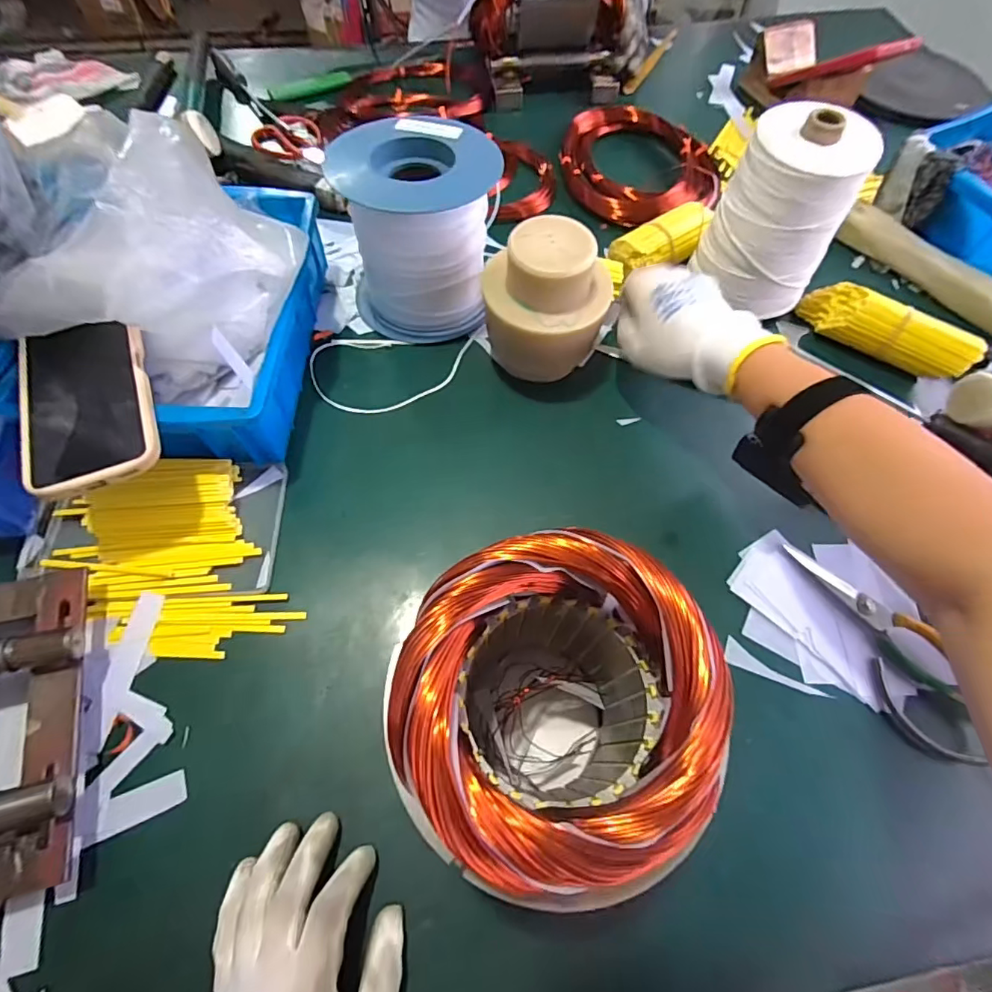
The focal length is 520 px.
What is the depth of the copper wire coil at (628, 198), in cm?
64.7
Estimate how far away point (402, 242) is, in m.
0.427
